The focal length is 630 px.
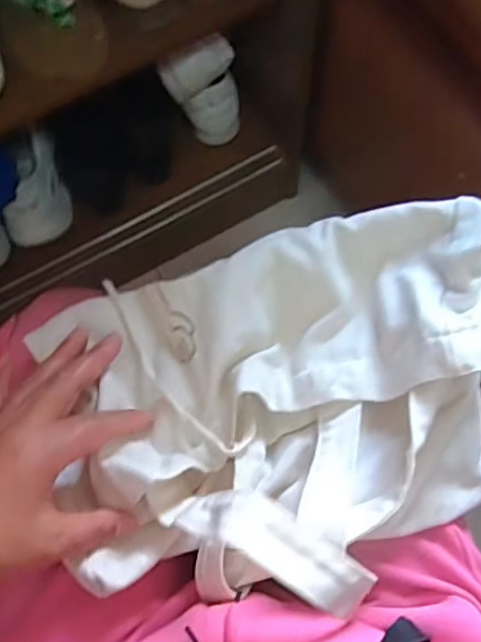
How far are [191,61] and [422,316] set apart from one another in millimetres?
555

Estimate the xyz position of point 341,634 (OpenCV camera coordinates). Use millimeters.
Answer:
(59, 182, 341)

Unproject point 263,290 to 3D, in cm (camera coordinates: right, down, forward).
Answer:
(1.5, -1.8, 42.7)

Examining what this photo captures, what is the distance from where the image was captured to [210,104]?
86.7 centimetres

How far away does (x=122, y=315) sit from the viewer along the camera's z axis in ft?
1.455

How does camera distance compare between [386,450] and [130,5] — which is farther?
[130,5]

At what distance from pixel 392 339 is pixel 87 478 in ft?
0.706

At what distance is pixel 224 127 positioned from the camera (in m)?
0.901

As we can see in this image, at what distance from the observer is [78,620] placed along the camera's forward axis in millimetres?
380

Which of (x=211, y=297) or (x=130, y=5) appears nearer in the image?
(x=211, y=297)

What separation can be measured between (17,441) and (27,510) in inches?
1.57

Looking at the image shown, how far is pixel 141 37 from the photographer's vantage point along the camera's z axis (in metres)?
0.703

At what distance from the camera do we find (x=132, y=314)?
45.1 cm

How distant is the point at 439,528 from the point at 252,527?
151 millimetres

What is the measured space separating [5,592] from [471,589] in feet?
0.995

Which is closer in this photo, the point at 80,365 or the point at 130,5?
the point at 80,365

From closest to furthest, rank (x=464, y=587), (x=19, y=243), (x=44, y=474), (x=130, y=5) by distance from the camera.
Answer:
(x=44, y=474) → (x=464, y=587) → (x=130, y=5) → (x=19, y=243)

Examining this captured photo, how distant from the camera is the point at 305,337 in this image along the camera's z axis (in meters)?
0.430

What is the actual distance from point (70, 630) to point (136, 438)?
128mm

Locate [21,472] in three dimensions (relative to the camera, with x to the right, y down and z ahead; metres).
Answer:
(-0.118, 0.083, 0.335)

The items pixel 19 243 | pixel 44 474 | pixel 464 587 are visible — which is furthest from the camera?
pixel 19 243

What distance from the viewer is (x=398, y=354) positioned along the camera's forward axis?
1.286ft

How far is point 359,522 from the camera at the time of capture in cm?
34.6
